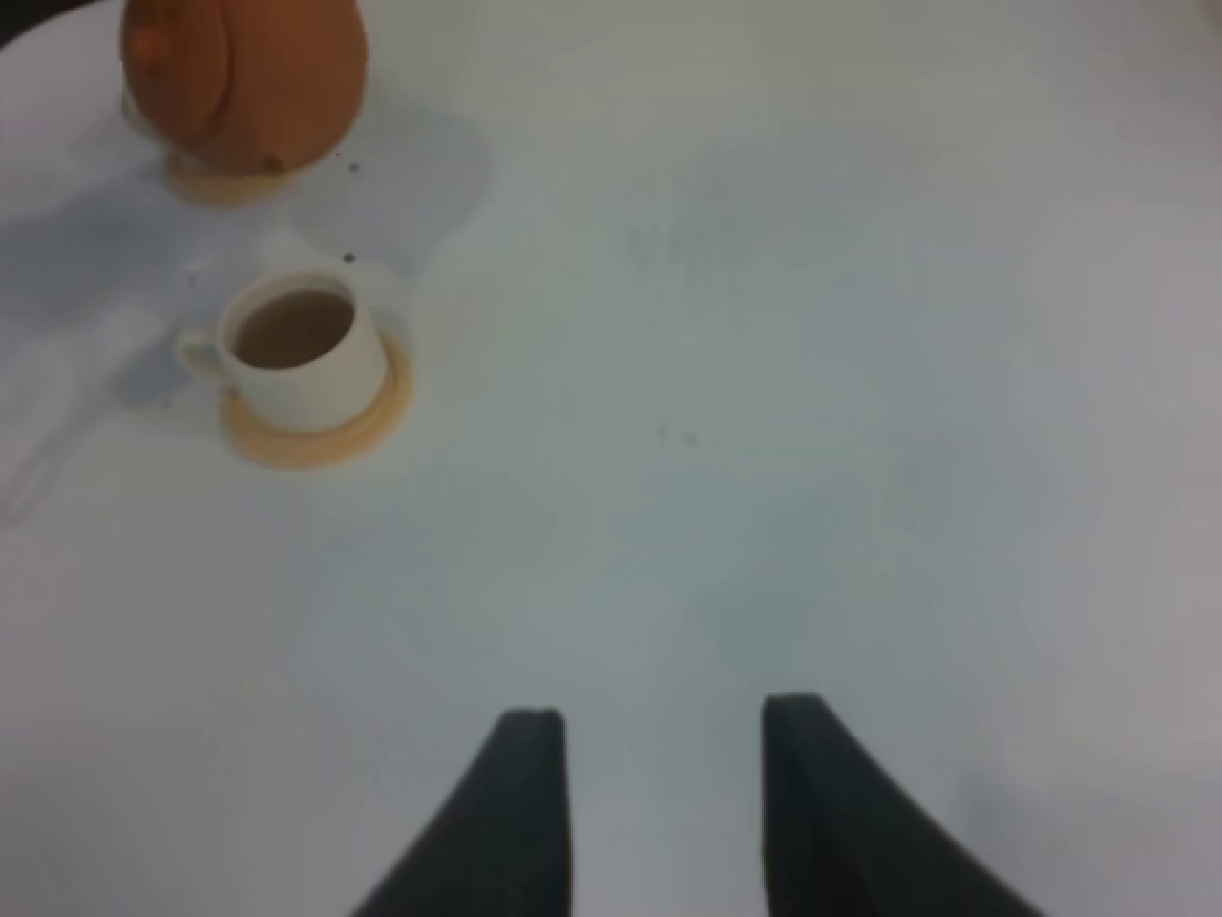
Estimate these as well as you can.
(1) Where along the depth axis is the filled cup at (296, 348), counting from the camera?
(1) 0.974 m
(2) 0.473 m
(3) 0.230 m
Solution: 2
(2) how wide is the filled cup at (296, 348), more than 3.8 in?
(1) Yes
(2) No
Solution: 2
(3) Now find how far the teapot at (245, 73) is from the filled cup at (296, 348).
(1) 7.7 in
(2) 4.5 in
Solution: 2
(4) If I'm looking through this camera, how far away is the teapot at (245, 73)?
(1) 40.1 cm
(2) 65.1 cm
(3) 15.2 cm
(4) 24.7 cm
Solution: 1
